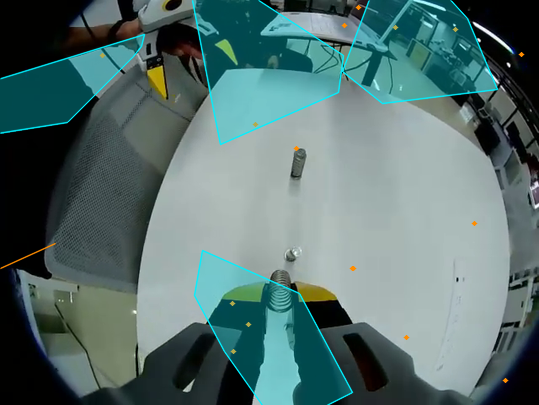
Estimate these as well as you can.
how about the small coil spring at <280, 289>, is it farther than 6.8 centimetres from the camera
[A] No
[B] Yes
[B] Yes
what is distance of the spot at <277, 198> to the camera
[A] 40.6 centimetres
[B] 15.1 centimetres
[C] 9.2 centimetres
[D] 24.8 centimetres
[D] 24.8 centimetres
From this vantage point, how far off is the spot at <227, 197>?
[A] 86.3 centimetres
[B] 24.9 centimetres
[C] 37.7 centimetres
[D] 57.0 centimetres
[B] 24.9 centimetres
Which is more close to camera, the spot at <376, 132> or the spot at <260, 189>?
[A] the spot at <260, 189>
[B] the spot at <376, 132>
[A] the spot at <260, 189>
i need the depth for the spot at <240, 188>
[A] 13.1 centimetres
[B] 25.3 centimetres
[B] 25.3 centimetres
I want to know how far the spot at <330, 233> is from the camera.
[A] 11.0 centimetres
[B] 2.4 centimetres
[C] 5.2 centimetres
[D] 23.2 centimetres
[D] 23.2 centimetres
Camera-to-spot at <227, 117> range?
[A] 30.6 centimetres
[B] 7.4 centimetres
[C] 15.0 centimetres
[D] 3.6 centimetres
[A] 30.6 centimetres
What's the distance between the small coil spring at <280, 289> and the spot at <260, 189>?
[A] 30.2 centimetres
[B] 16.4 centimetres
[B] 16.4 centimetres
